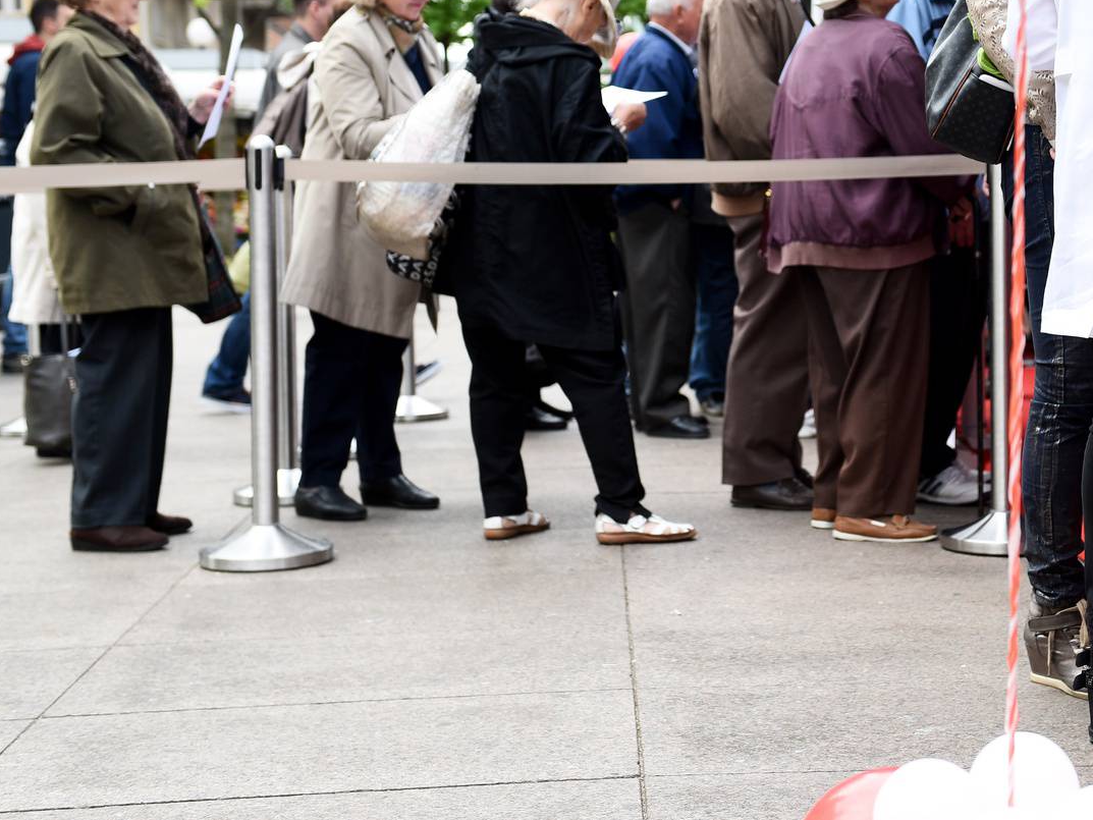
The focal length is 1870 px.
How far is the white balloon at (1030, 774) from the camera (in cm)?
210.5
